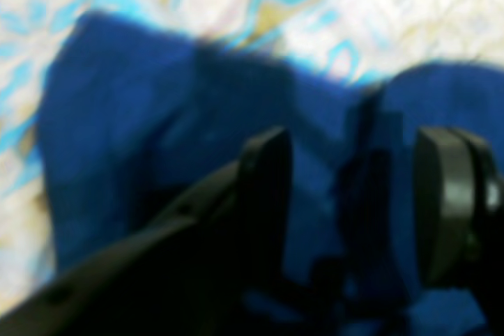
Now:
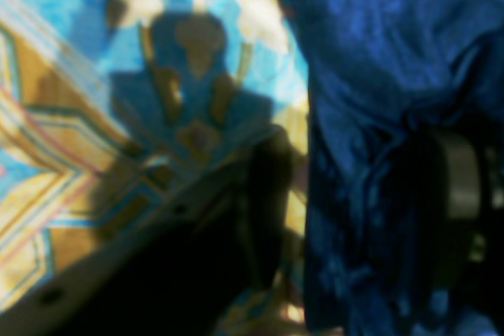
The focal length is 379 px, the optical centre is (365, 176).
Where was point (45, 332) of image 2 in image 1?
on the gripper
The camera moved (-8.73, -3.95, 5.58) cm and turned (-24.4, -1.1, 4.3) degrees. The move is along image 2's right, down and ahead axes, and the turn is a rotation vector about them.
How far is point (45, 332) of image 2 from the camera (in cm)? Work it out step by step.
Match in image 1: it moves with the camera, so can't triangulate
Depth by eye ≈ 5.0 cm
